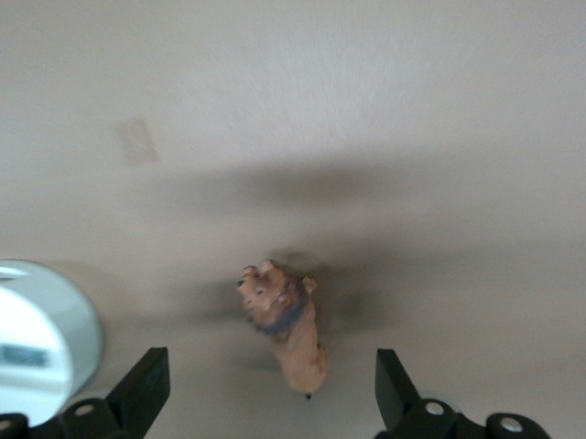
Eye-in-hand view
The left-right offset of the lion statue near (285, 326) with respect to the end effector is 0.2in to the right.
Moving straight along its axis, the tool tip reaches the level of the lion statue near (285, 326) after 1.0in.
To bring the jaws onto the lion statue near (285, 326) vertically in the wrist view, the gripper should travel 0.2in up.
